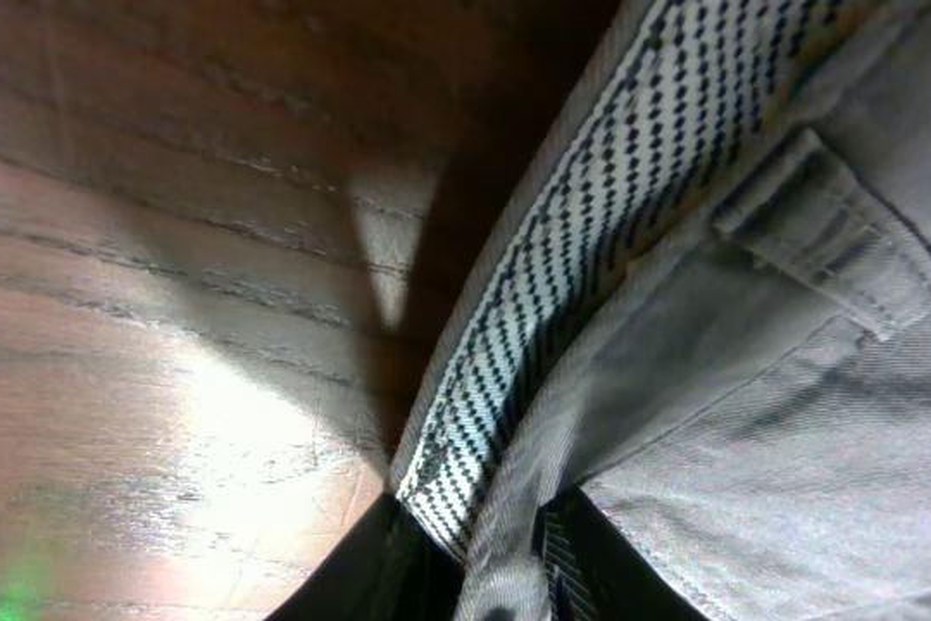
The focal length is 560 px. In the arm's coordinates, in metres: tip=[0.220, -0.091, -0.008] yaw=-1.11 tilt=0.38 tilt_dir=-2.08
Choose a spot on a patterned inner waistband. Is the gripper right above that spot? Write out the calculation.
Patterned inner waistband: pixel (618, 259)
Spot straight below the gripper: (476, 509)
Gap right in the image ≈ 0.018 m
Gap up in the image ≈ 0.048 m
Image right, in the arm's axes = (cos(yaw), sin(yaw)) = (cos(-1.11), sin(-1.11)) = (0.445, -0.896)
Image up, in the arm's axes = (-sin(yaw), cos(yaw)) = (0.896, 0.445)
Move = gap right × image right + gap up × image up = 0.018 × (0.445, -0.896) + 0.048 × (0.896, 0.445) = (0.051, 0.005) m
Target = tip + move = (0.220, -0.091) + (0.051, 0.005) = (0.271, -0.086) m
Distance to move = √(0.051² + 0.005²) = 0.051 m
Lined up (within 0.02 m)? 0.051 ≥ 0.02, so no
